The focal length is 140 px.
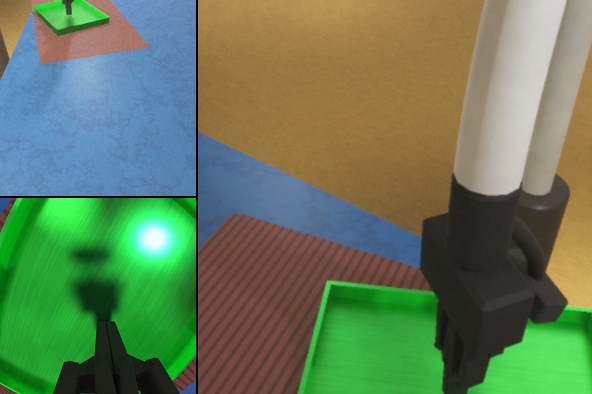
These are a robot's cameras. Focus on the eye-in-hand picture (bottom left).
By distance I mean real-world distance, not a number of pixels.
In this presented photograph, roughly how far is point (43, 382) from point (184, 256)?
0.205 metres

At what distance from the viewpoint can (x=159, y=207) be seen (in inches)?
3.44

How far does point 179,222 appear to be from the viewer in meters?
0.091

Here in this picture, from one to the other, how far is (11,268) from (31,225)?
0.039 meters

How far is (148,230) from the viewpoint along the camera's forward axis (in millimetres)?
93

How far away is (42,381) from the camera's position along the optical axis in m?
0.134

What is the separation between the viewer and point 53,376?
5.16 inches

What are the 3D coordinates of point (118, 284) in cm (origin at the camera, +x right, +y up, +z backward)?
(1.6, 0.9, -10.4)

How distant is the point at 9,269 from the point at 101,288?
0.079 metres

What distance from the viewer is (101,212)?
88mm

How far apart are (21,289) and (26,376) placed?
112 mm

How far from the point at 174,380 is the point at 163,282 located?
155mm

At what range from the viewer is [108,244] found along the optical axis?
0.096 meters

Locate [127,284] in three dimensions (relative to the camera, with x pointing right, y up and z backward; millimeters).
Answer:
(23, 9, -105)

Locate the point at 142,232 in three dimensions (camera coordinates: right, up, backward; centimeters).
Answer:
(3.5, 4.9, -9.4)

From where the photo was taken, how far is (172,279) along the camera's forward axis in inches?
4.15

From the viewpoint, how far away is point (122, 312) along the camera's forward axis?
11.1cm
